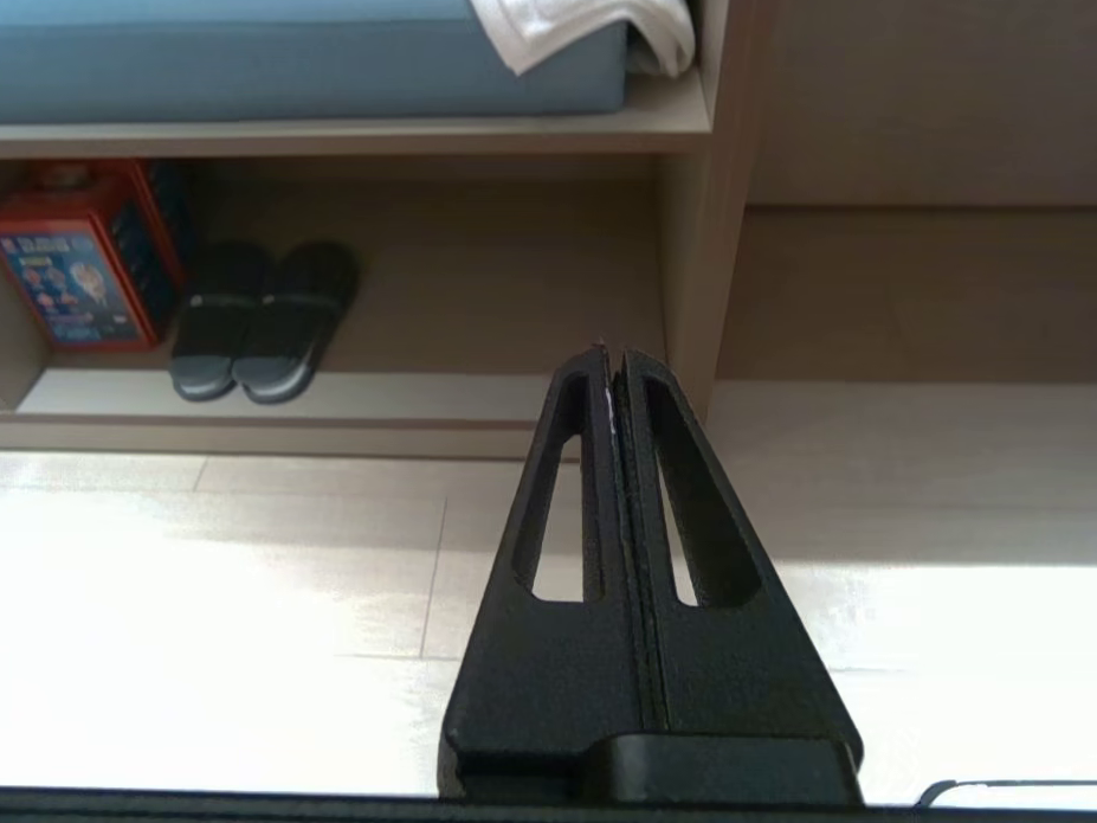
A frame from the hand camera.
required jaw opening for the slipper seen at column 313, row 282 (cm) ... 9.9
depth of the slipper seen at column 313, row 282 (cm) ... 100.2
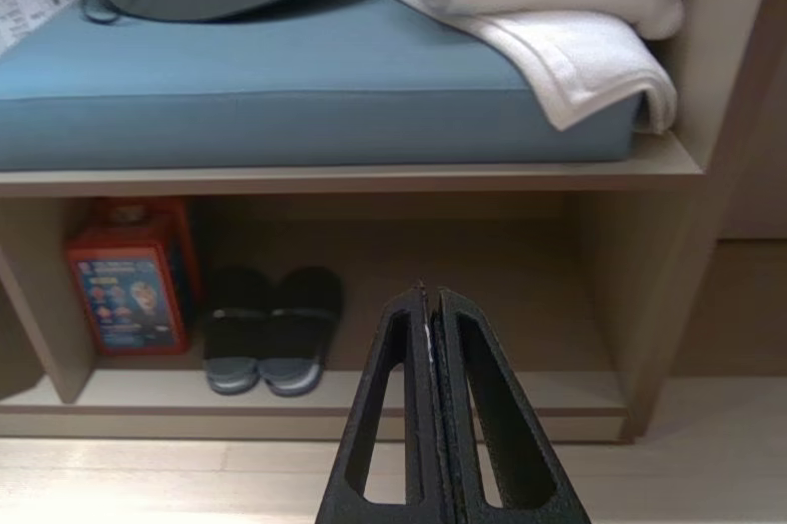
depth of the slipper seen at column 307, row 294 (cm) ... 104.8
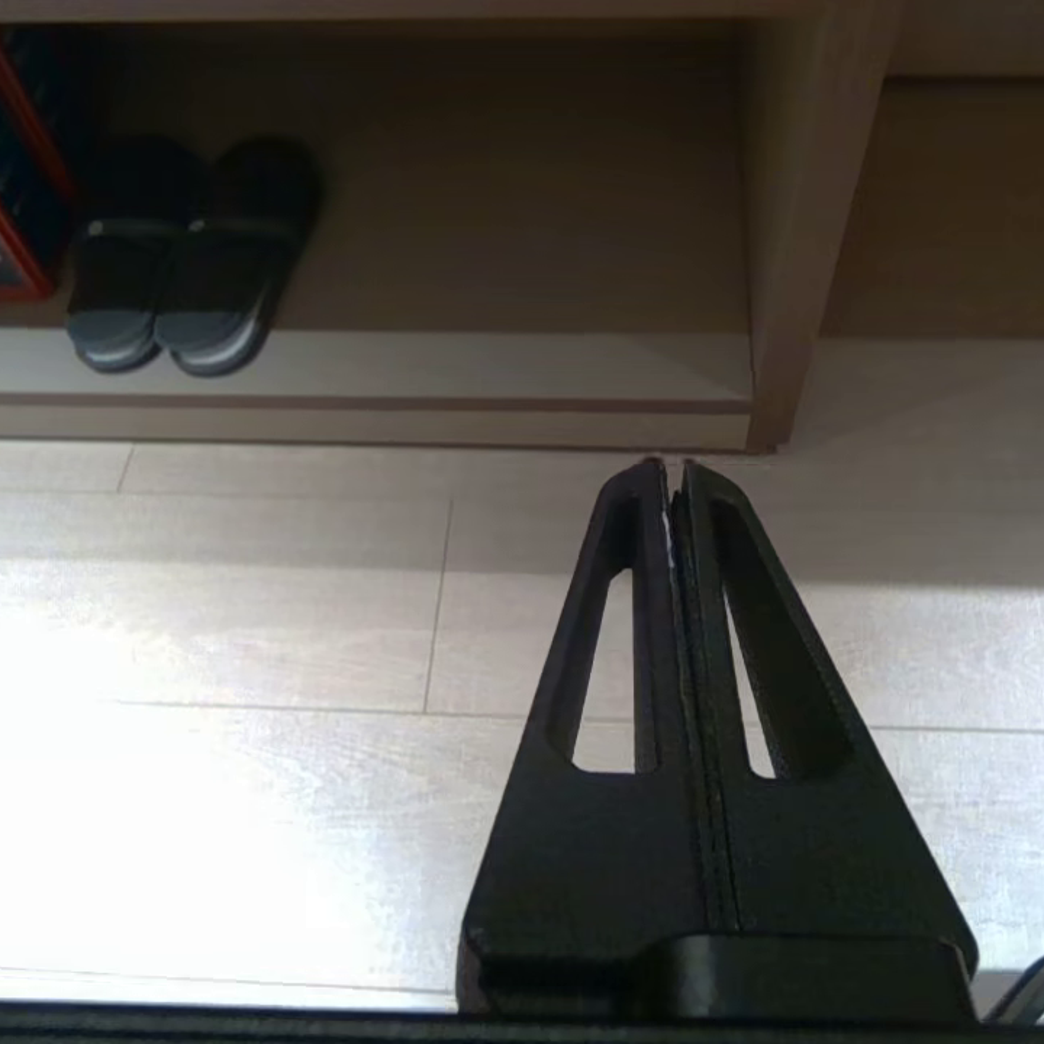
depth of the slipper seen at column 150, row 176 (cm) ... 89.1
